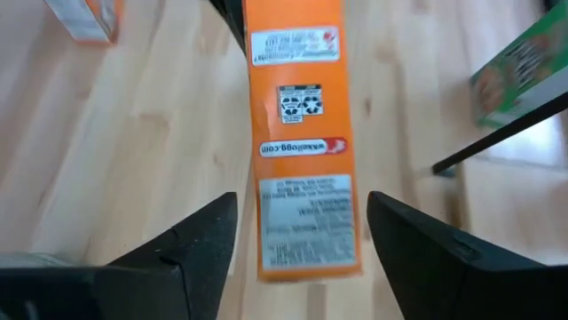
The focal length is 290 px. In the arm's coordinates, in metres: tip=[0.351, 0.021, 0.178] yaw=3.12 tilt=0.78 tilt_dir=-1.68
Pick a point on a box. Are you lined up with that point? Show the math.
Box: at (302, 133)
Going straight down, the gripper lands at: (307, 210)
Gap right in the image ≈ -0.003 m
Gap up in the image ≈ 0.028 m
Image right, in the arm's axes = (cos(yaw), sin(yaw)) = (cos(3.12), sin(3.12)) = (-1.000, 0.022)
Image up, in the arm's axes = (-sin(yaw), cos(yaw)) = (-0.022, -1.000)
Move = gap right × image right + gap up × image up = -0.003 × (-1.000, 0.022) + 0.028 × (-0.022, -1.000) = (0.002, -0.028) m
New position = tip + move = (0.351, 0.021) + (0.002, -0.028) = (0.353, -0.007) m
Length of the move = √(0.002² + (-0.028)²) = 0.028 m
Lined up (within 0.02 m)? 0.028 ≥ 0.02, so no
